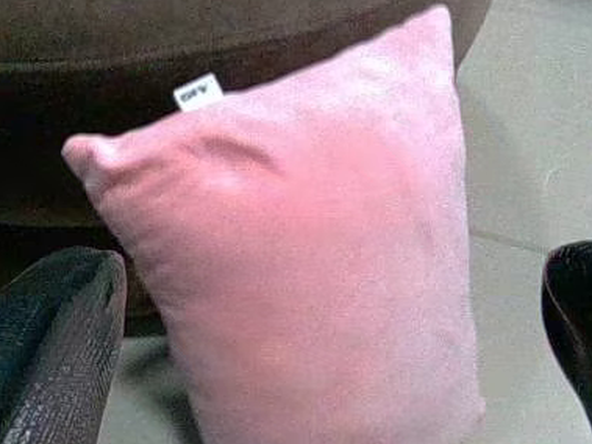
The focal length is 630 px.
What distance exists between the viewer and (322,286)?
40.4 centimetres

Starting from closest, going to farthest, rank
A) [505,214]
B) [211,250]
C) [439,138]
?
[211,250], [439,138], [505,214]

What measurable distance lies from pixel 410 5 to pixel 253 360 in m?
0.299

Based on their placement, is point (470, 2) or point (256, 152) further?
point (470, 2)

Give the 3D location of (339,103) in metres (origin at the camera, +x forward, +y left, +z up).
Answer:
(0.413, -0.027, 0.077)

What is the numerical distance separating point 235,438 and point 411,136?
23.9cm

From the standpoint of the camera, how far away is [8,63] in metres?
0.405

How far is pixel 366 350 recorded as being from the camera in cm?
42.8

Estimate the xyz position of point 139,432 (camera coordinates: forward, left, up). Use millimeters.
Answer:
(602, 149, -198)

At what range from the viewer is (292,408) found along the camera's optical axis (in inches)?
16.59

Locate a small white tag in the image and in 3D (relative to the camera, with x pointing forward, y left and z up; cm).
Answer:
[200, 89], at (40.1, 6.1, 8.4)

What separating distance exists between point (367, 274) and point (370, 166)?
0.070m

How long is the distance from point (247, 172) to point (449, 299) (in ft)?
0.632

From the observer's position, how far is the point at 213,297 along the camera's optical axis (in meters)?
0.395

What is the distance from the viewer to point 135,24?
406 millimetres

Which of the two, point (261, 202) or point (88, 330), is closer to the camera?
point (88, 330)

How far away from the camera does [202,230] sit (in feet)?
1.243

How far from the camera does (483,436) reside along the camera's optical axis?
62.2 centimetres
